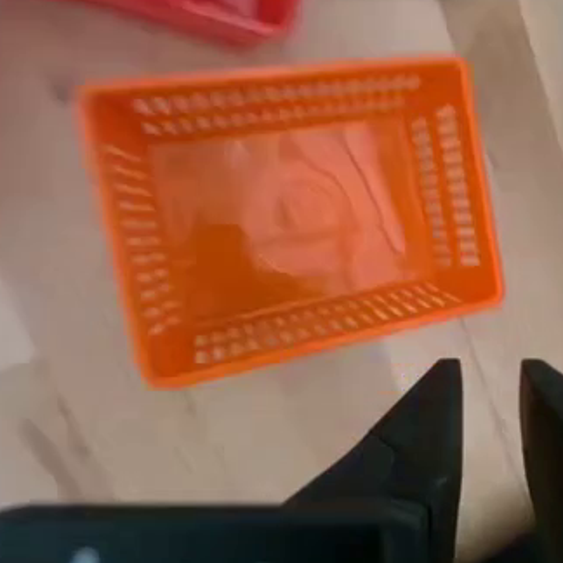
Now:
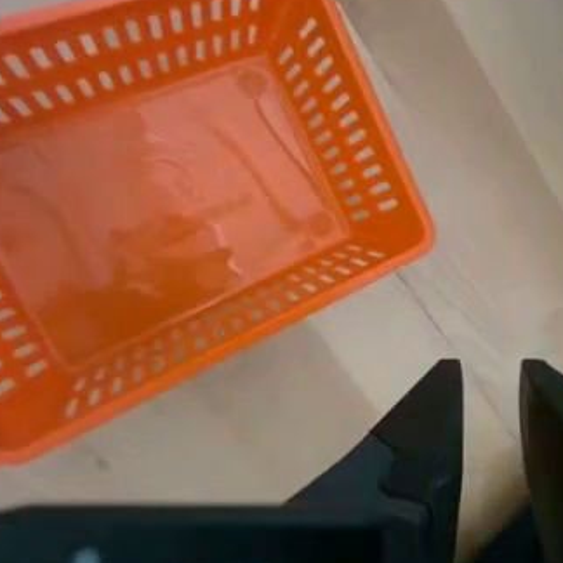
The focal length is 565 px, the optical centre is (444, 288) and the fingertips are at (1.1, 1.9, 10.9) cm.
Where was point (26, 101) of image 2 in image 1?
[226, 119]
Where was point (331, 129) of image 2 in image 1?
[439, 190]
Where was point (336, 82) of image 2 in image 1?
[456, 158]
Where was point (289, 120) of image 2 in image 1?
[406, 173]
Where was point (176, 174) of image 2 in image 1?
[308, 194]
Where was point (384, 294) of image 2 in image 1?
[447, 335]
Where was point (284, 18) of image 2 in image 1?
[427, 98]
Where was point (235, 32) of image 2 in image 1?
[386, 98]
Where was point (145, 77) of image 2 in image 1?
[312, 117]
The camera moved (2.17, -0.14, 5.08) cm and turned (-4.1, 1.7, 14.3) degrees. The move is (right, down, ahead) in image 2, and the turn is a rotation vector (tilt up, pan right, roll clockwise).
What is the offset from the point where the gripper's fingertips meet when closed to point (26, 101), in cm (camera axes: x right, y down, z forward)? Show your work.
In image 1: (226, 119)
Lens distortion: small
Corrected for the turn = (226, 119) rotated by (4.1, -1.7, -14.3) degrees = (160, 136)
Shift in x = 160 - 26 = 134 px
Pixels from centre = 160 - 444 = -284 px
Depth = (focal length * move right - pixels from centre * move ahead) / shift = (565 * 2.17 - (-284) * 5.08) / 134 = (1226.05 - (-1442.72)) / 134 = 2668.77 / 134 = 19.9 cm
Right of the camera ~ -14.9 cm
Down from the camera ~ -6.7 cm
Offset = (right, down, depth) - fingertips = (-14.9, -6.7, 19.9) - (1.1, 1.9, 10.9) = (-16.0, -8.6, 9.0) cm
If I closed now, would that point be between the fingertips? no
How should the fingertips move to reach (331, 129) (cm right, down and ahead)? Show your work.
In image 1: (439, 190)
Lens distortion: small
Corrected for the turn = (439, 190) rotated by (4.1, -1.7, -14.3) degrees = (393, 154)
Shift in x = 393 - 331 = 62 px
Pixels from centre = 393 - 444 = -51 px
Depth = (focal length * move right - pixels from centre * move ahead) / shift = (565 * 2.17 - (-51) * 5.08) / 62 = (1226.05 - (-259.08)) / 62 = 1485.13 / 62 = 24.0 cm
Right of the camera = (x - centre x) * depth / focal length = (331 - 444) * 24.0 / 565 = -4.8 cm
Down from the camera = (y - centre y) * depth / focal length = (129 - 288) * 24.0 / 565 = -6.8 cm
Offset = (right, down, depth) - fingertips = (-4.8, -6.8, 24.0) - (1.1, 1.9, 10.9) = (-5.9, -8.7, 13.1) cm
If I closed now, would that point be between the fingertips? no
